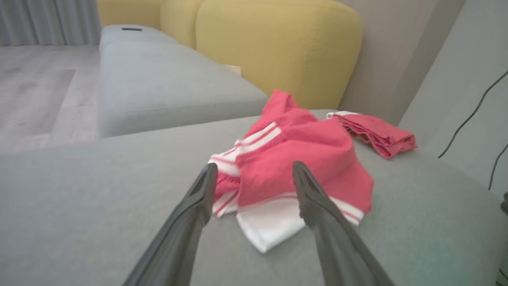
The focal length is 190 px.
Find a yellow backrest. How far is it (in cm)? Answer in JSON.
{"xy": [290, 40], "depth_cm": 67.3}
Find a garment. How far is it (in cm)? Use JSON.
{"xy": [288, 138], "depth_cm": 22.3}
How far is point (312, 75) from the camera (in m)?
0.681
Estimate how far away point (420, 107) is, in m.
0.855
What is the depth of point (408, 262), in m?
0.212
